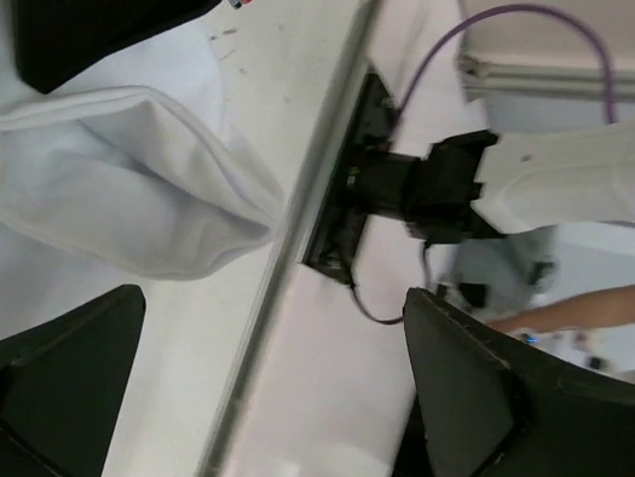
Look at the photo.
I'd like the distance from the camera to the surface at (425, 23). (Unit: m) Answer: 0.551 metres from the camera.
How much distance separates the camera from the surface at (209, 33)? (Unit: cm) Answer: It's about 27.8 centimetres away.
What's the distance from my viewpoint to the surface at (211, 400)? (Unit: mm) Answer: Maybe 361 millimetres.
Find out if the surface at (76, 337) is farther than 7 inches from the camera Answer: No.
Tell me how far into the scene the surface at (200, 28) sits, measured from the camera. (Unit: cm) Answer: About 23.3 centimetres from the camera.
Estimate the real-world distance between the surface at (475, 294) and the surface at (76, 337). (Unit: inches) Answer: Estimated: 42.4 inches.
